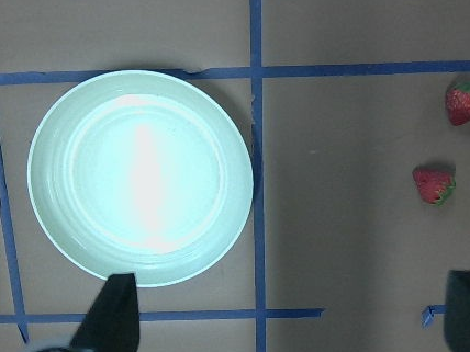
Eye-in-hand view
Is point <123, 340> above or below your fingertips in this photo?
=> below
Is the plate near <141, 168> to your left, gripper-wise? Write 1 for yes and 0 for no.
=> 1
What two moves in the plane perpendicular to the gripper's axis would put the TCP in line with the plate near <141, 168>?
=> left: 0.120 m, down: 0.030 m
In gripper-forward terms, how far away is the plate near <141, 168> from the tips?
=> 0.302 m
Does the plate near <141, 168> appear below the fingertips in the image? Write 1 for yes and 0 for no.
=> 0
